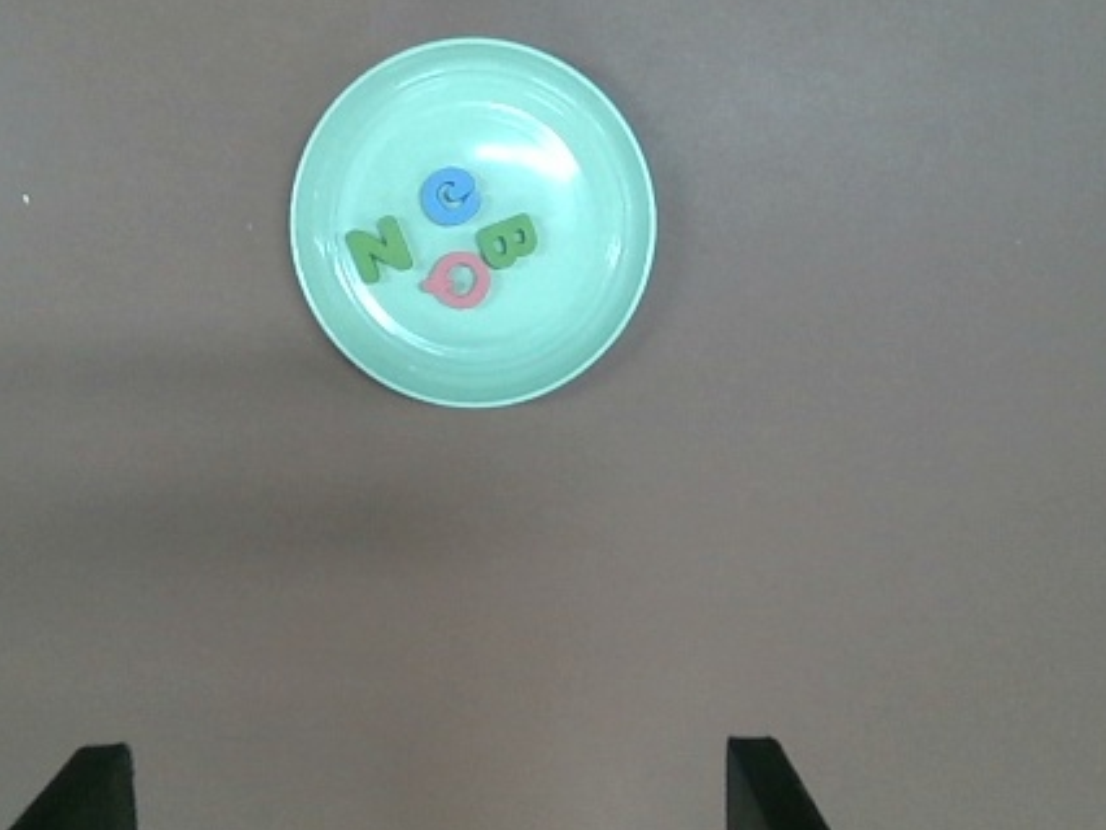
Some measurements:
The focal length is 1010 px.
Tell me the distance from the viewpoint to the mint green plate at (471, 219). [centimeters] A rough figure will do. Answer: 56 centimeters
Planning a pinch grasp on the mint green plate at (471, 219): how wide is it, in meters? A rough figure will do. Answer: 0.20 meters
